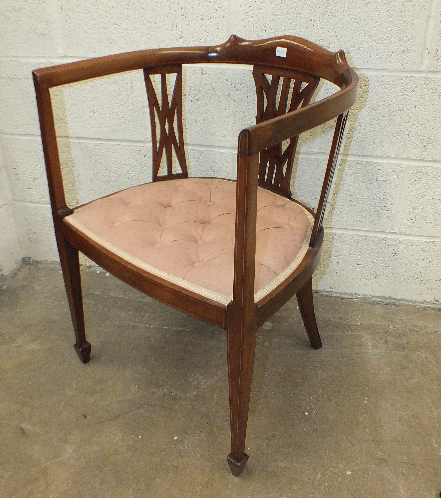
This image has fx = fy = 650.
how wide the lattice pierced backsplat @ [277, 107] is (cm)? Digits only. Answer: 10.9
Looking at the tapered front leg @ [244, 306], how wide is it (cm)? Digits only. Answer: 4.5
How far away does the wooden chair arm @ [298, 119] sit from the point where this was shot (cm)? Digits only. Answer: 99.9
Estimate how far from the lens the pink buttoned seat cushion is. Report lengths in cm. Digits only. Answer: 123.9
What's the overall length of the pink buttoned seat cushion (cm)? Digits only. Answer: 46.0
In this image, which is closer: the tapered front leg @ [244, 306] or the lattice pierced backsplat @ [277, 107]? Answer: tapered front leg
